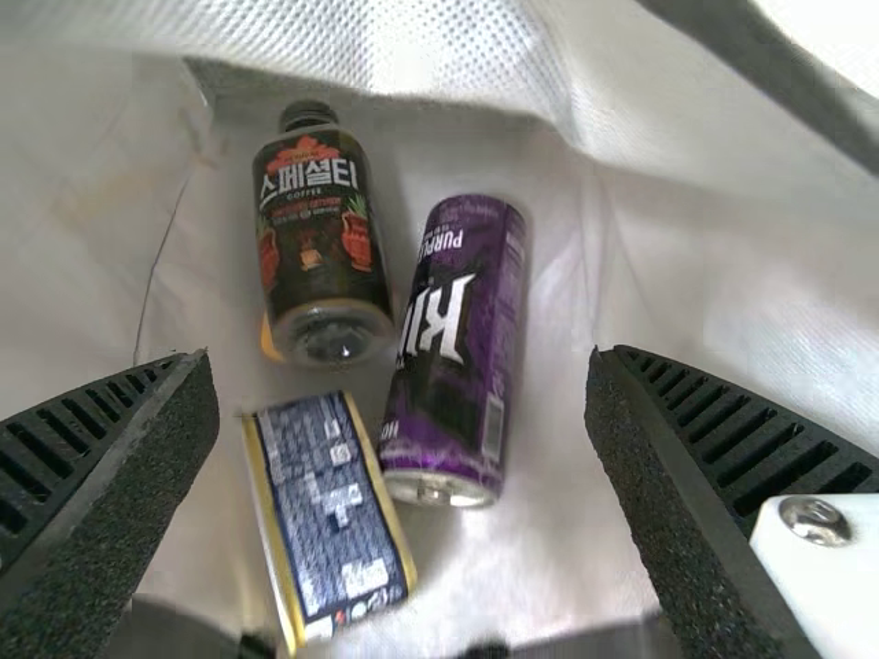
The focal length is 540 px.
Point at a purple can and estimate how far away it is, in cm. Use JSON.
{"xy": [459, 352], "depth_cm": 23.8}
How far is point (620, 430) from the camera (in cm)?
9.6
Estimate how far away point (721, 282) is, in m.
0.310
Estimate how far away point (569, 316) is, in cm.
30.5
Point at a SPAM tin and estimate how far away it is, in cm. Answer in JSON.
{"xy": [328, 507], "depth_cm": 20.9}
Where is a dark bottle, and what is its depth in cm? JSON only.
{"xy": [323, 235], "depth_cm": 26.3}
